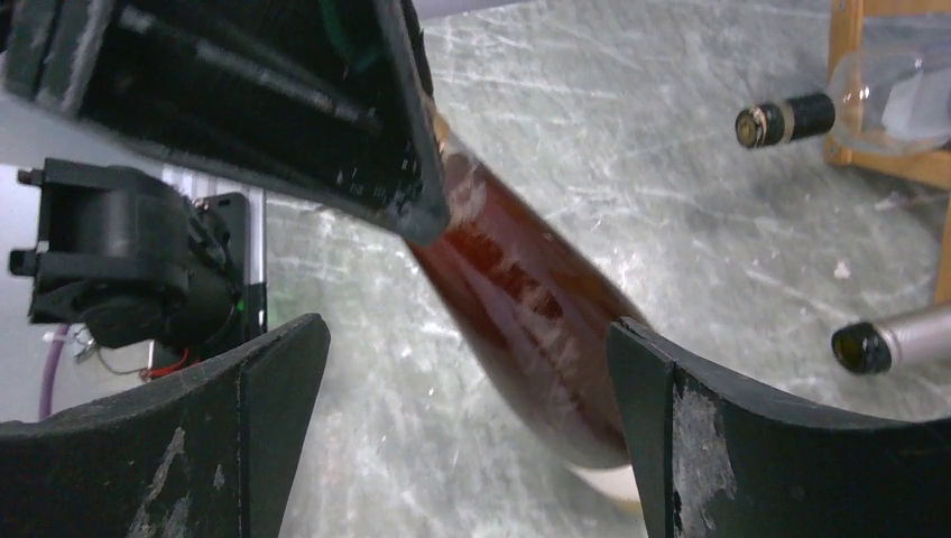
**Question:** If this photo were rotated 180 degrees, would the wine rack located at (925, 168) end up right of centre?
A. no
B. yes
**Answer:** A.

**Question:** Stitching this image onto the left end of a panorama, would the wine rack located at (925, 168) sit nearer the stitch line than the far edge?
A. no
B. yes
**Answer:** B.

